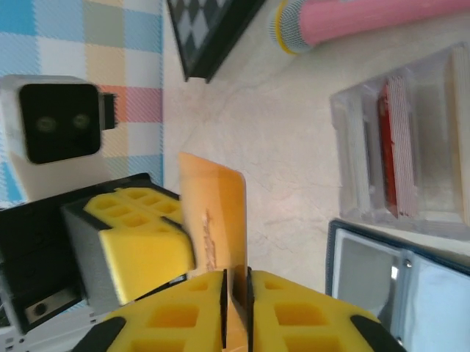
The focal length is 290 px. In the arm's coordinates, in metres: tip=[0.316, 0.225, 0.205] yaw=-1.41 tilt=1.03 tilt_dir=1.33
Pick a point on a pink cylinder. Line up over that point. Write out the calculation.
Pink cylinder: at (367, 18)
Going straight down, the gripper lands at: (236, 285)
Gap right in the image ≈ -0.066 m, after correcting for the viewing angle (in raw pixels, the point is right of the landing spot)
Gap up in the image ≈ 0.141 m
Image right, in the arm's axes = (cos(yaw), sin(yaw)) = (cos(-1.41), sin(-1.41)) = (0.160, -0.987)
Image up, in the arm's axes = (-sin(yaw), cos(yaw)) = (0.987, 0.160)
Move = gap right · image right + gap up · image up = -0.066 · (0.160, -0.987) + 0.141 · (0.987, 0.160) = (0.129, 0.088) m
Target = tip + move = (0.316, 0.225) + (0.129, 0.088) = (0.445, 0.313) m
Length of the move = √(0.129² + 0.088²) = 0.156 m
Lined up before the move (within 0.02 m)? 0.156 ≥ 0.02, so no
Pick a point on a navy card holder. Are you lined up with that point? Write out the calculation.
Navy card holder: at (396, 279)
Going straight down, the gripper lands at: (236, 285)
Gap right in the image ≈ -0.043 m, after correcting for the viewing angle (in raw pixels, the point is right of the landing spot)
Gap up in the image ≈ -0.067 m, after correcting for the viewing angle (in raw pixels, the point is above the landing spot)
Image right, in the arm's axes = (cos(yaw), sin(yaw)) = (cos(-1.41), sin(-1.41)) = (0.160, -0.987)
Image up, in the arm's axes = (-sin(yaw), cos(yaw)) = (0.987, 0.160)
Move = gap right · image right + gap up · image up = -0.043 · (0.160, -0.987) + (-0.067) · (0.987, 0.160) = (-0.073, 0.032) m
Target = tip + move = (0.316, 0.225) + (-0.073, 0.032) = (0.243, 0.257) m
Length of the move = √((-0.073)² + 0.032²) = 0.080 m
Lined up (within 0.02 m)? 0.080 ≥ 0.02, so no
